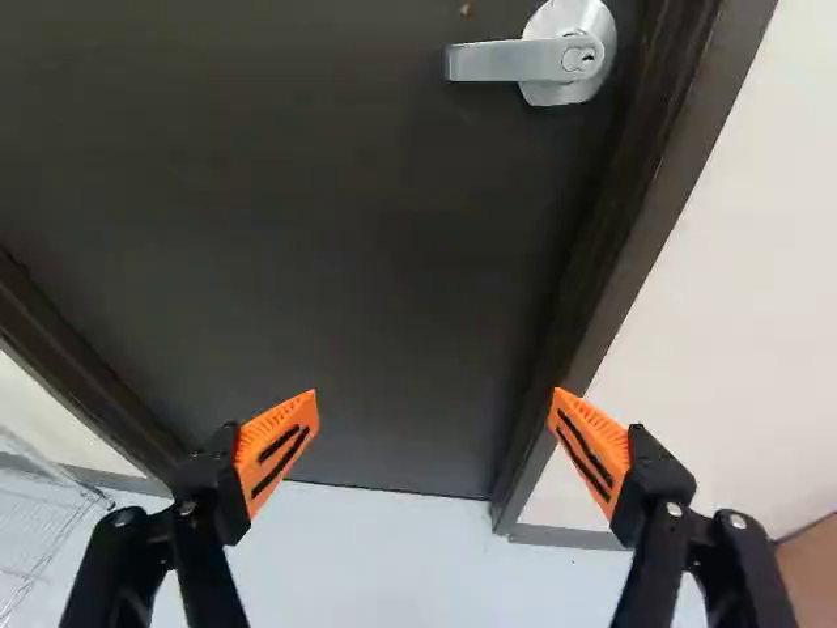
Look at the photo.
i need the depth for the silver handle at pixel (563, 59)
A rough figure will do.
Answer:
23 cm.
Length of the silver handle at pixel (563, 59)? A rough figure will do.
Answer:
12 cm.
